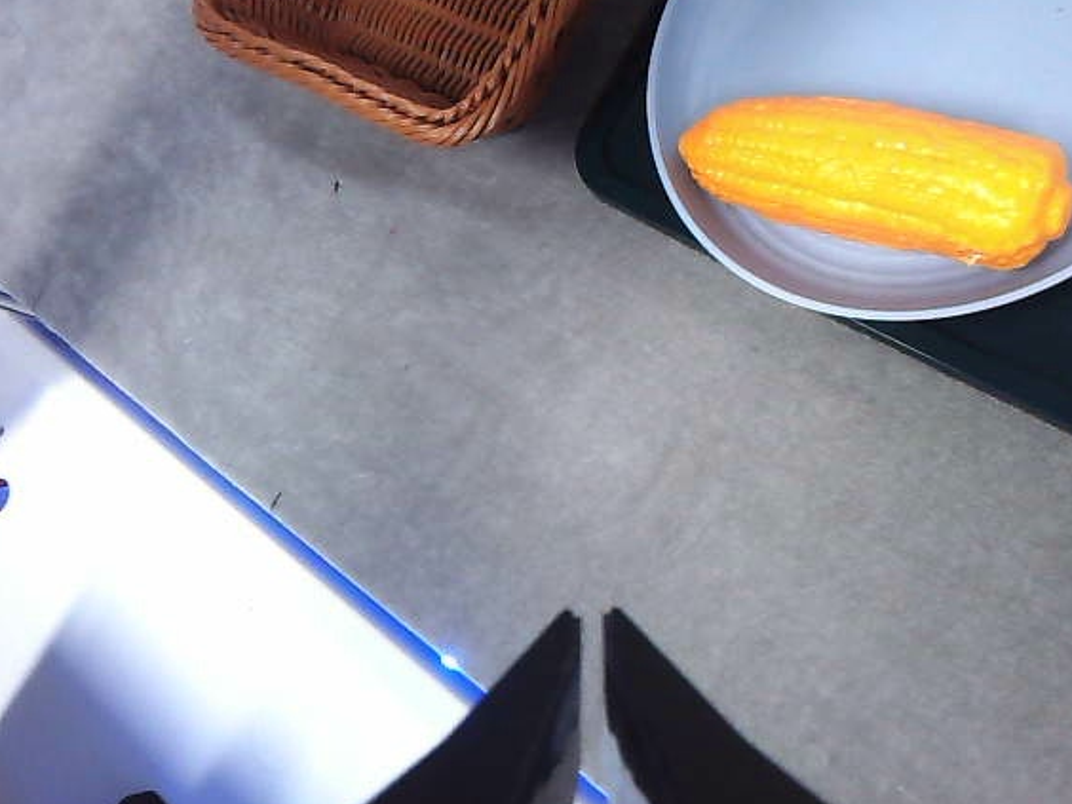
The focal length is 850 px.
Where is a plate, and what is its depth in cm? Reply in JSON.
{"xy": [1069, 59], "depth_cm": 30.6}
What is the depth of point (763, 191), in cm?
31.1
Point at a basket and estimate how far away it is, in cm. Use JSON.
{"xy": [440, 59], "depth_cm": 40.8}
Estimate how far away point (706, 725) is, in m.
0.086
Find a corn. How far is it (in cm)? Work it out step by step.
Position in the image: (882, 173)
Edges: (686, 131), (1071, 213)
Apparent size = √((1071 - 686)² + (213 - 131)²) = 394 px
Physical size ≈ 13.5 cm
Depth = focal length · physical size / apparent size = 850 · 13.5 / 394 = 29.1 cm
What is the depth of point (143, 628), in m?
0.418
